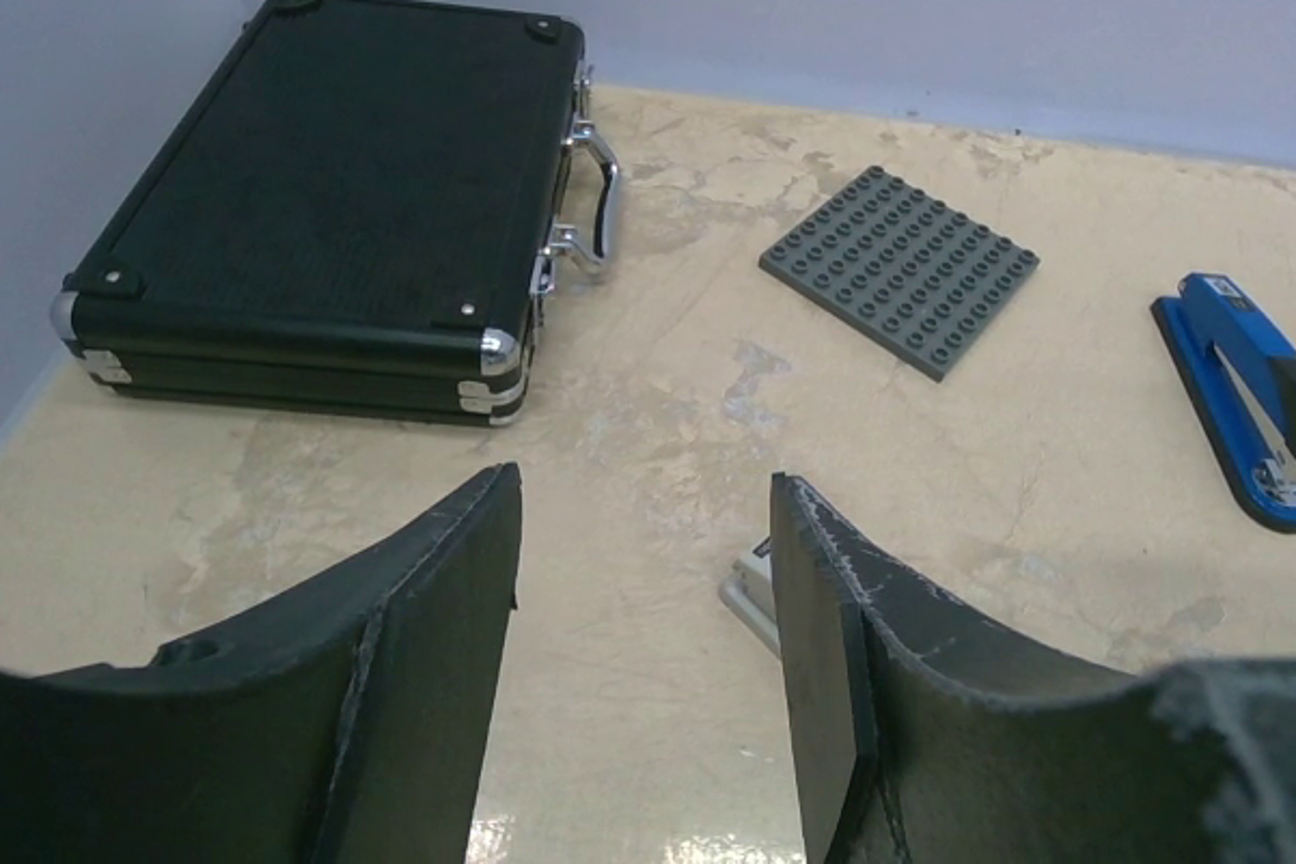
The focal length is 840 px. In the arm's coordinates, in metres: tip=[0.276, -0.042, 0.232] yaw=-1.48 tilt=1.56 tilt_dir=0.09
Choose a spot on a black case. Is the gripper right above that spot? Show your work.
Black case: at (339, 240)
Spot straight below the gripper: (620, 805)
Gap right in the picture ≈ -0.146 m
Gap up in the picture ≈ 0.229 m
Picture right, in the arm's axes = (cos(yaw), sin(yaw)) = (cos(-1.48), sin(-1.48)) = (0.091, -0.996)
Picture up, in the arm's axes = (-sin(yaw), cos(yaw)) = (0.996, 0.091)
Move = gap right · picture right + gap up · picture up = -0.146 · (0.091, -0.996) + 0.229 · (0.996, 0.091) = (0.215, 0.166) m
New position = tip + move = (0.276, -0.042) + (0.215, 0.166) = (0.491, 0.124) m
Length of the move = √(0.215² + 0.166²) = 0.272 m
Lined up (within 0.02 m)? 0.272 ≥ 0.02, so no
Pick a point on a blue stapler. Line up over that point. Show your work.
Blue stapler: at (1284, 427)
Spot straight below the gripper: (620, 805)
Gap right in the picture ≈ 0.315 m
Gap up in the picture ≈ 0.158 m
Picture right, in the arm's axes = (cos(yaw), sin(yaw)) = (cos(-1.48), sin(-1.48)) = (0.091, -0.996)
Picture up, in the arm's axes = (-sin(yaw), cos(yaw)) = (0.996, 0.091)
Move = gap right · picture right + gap up · picture up = 0.315 · (0.091, -0.996) + 0.158 · (0.996, 0.091) = (0.186, -0.299) m
New position = tip + move = (0.276, -0.042) + (0.186, -0.299) = (0.462, -0.341) m
Length of the move = √(0.186² + (-0.299)²) = 0.352 m
Lined up before the move (within 0.02 m)? 0.352 ≥ 0.02, so no
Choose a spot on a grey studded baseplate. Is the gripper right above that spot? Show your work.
Grey studded baseplate: at (895, 261)
Spot straight below the gripper: (620, 805)
Gap right in the picture ≈ 0.154 m
Gap up in the picture ≈ 0.297 m
Picture right, in the arm's axes = (cos(yaw), sin(yaw)) = (cos(-1.48), sin(-1.48)) = (0.091, -0.996)
Picture up, in the arm's axes = (-sin(yaw), cos(yaw)) = (0.996, 0.091)
Move = gap right · picture right + gap up · picture up = 0.154 · (0.091, -0.996) + 0.297 · (0.996, 0.091) = (0.310, -0.126) m
New position = tip + move = (0.276, -0.042) + (0.310, -0.126) = (0.586, -0.168) m
Length of the move = √(0.310² + (-0.126)²) = 0.335 m
Lined up (within 0.02 m)? 0.335 ≥ 0.02, so no
